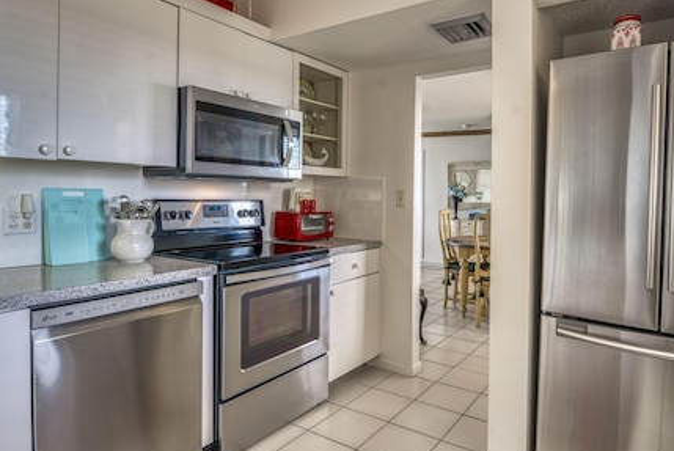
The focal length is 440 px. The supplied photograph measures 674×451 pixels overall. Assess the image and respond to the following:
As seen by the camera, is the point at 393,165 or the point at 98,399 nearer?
the point at 98,399

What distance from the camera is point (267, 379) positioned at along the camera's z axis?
232 cm

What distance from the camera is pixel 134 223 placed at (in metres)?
2.14

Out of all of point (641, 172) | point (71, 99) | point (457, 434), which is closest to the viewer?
point (641, 172)

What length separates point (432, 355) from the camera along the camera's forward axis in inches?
141

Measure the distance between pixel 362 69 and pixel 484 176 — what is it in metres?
4.83

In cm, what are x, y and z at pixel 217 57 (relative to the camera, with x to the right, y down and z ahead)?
(-65, -93, 242)

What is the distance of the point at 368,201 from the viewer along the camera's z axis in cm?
328

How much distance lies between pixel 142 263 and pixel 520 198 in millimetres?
1750

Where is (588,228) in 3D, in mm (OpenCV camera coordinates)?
(1012, 10, 1716)

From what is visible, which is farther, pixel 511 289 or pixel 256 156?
pixel 256 156

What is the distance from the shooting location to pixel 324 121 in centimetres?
333

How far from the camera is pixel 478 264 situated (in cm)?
443

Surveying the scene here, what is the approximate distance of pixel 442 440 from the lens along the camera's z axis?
2.35 meters

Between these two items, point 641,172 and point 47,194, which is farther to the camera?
point 47,194

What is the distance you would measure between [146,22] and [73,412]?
1.67 m

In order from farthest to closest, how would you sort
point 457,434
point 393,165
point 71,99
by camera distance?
point 393,165 > point 457,434 > point 71,99

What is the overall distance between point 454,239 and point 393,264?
202cm

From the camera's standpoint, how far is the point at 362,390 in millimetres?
2968

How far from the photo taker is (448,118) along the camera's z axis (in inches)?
266

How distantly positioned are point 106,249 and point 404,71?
216 cm

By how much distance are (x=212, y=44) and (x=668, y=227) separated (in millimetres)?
2294

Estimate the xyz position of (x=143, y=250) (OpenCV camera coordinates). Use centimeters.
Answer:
(-90, 11, 215)
